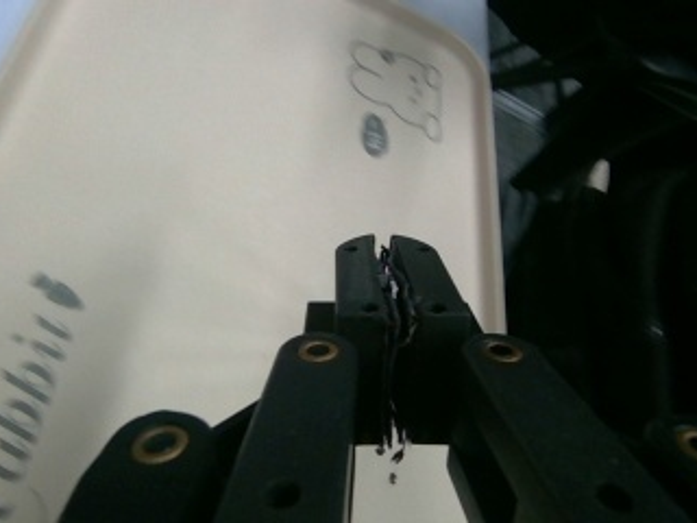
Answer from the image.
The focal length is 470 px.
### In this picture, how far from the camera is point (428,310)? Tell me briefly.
The camera sees point (428,310) at a depth of 0.080 m.

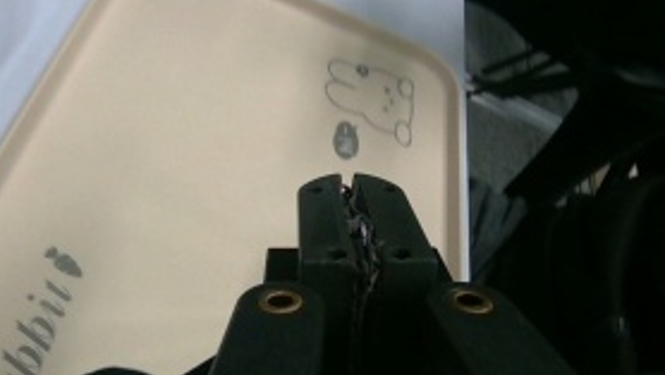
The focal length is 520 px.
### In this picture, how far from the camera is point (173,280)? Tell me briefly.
The camera sees point (173,280) at a depth of 0.255 m.

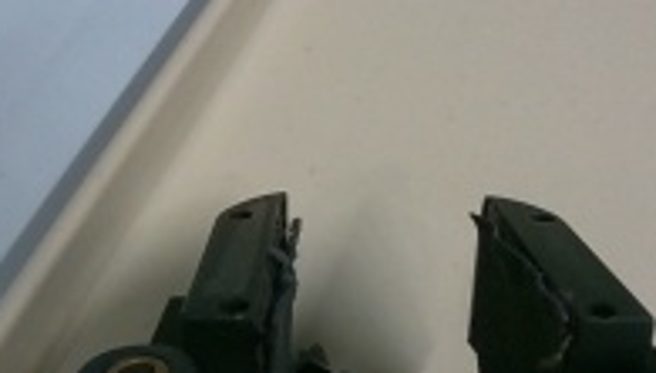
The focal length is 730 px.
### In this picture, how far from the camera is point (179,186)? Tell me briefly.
The camera sees point (179,186) at a depth of 0.114 m.

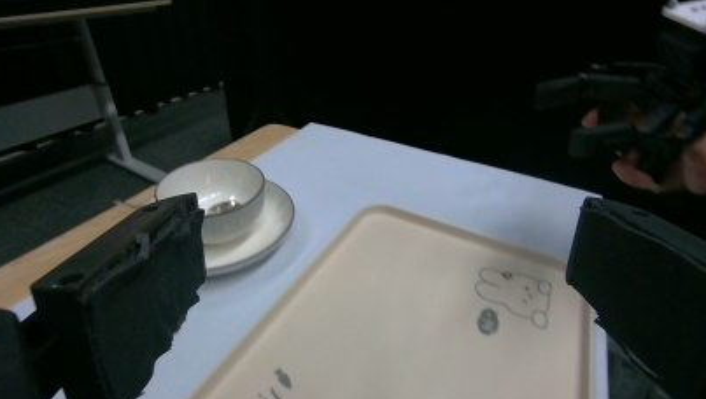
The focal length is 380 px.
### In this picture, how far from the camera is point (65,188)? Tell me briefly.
The camera sees point (65,188) at a depth of 1.642 m.

